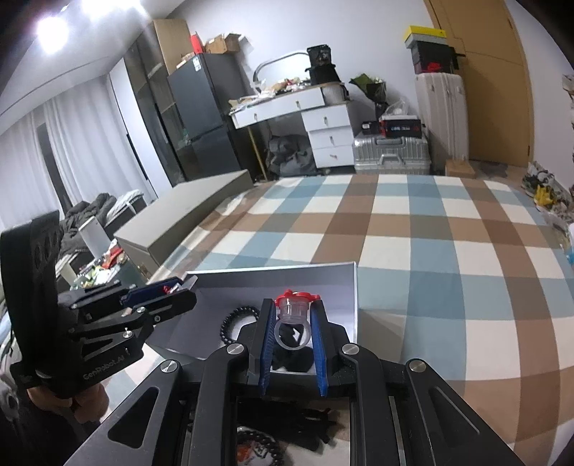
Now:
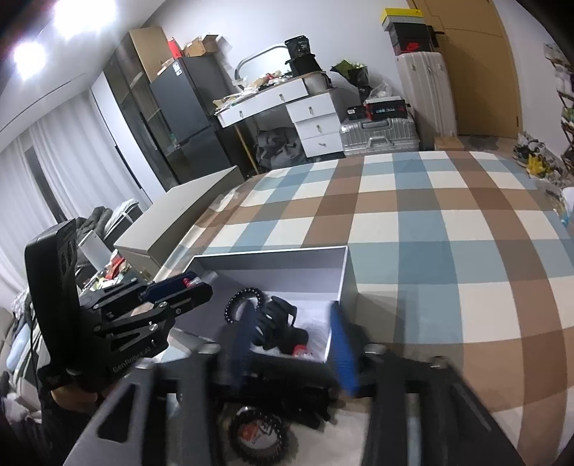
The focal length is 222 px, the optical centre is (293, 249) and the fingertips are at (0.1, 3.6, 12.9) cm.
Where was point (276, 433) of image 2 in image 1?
[272, 457]
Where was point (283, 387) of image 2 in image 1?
[282, 409]
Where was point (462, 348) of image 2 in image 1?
[464, 385]
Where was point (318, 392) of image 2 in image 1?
[318, 414]
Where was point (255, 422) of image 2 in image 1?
[250, 444]
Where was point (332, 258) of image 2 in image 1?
[340, 276]
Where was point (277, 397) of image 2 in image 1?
[276, 419]
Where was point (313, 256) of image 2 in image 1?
[319, 273]
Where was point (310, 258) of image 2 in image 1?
[317, 275]
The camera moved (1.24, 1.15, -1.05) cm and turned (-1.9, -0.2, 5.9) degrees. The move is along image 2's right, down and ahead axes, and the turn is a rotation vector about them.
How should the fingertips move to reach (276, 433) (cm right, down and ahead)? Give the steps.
In image 1: (272, 457)
Lens distortion: too large to triangulate
Depth ≈ 12.2 cm
Right of the camera ≈ -1.3 cm
Down from the camera ≈ 13.8 cm
Offset = (right, down, depth) - fingertips = (-1.3, 13.8, 12.2) - (0.1, 3.6, 12.9) = (-1.4, 10.2, -0.7) cm
Between the fingers? no
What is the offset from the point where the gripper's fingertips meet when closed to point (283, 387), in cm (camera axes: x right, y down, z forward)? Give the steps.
In image 1: (282, 409)
Lens distortion: too large to triangulate
Depth ≈ 15.2 cm
Right of the camera ≈ -0.8 cm
Down from the camera ≈ 11.0 cm
Offset = (right, down, depth) - fingertips = (-0.8, 11.0, 15.2) - (0.1, 3.6, 12.9) = (-0.9, 7.4, 2.3) cm
Between the fingers? no
